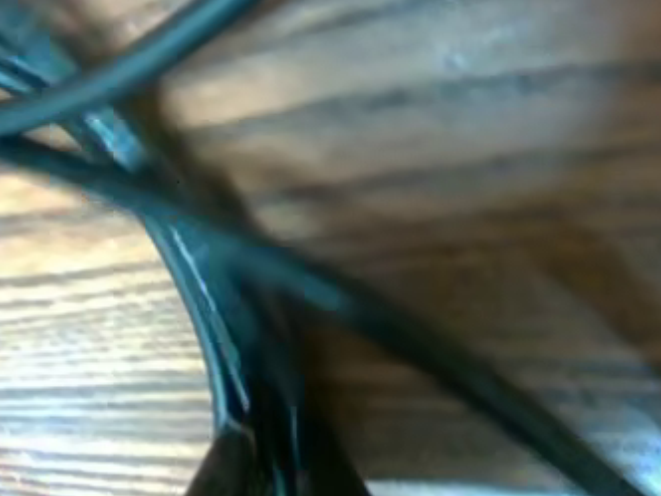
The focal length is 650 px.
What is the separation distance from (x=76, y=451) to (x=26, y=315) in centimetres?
3.0

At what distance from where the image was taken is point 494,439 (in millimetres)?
85

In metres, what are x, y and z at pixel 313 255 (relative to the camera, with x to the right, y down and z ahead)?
(-0.002, 0.001, 0.083)

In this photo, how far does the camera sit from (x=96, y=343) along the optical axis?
0.353 ft

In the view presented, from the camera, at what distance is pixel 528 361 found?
7.8 centimetres

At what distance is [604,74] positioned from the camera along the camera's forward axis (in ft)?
0.201

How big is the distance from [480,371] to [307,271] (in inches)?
0.97

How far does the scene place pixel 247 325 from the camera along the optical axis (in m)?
0.090

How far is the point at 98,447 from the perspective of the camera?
0.121 metres

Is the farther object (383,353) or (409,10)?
(383,353)

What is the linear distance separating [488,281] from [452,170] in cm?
1.4

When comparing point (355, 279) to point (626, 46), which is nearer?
point (626, 46)

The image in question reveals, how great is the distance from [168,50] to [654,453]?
0.074 meters

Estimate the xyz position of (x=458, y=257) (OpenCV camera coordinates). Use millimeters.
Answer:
(15, 1, 75)

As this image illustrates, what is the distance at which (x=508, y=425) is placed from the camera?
83 millimetres

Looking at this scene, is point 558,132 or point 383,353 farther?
point 383,353

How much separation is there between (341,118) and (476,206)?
1.8cm

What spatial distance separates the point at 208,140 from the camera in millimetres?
81

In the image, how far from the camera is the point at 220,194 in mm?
84

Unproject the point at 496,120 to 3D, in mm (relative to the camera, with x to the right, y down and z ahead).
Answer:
(17, -13, 67)
